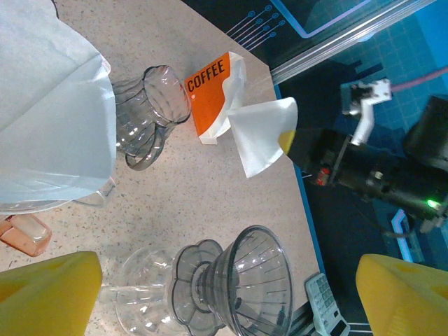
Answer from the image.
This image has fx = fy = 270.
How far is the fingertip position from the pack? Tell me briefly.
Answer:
I'd put it at 424 mm.
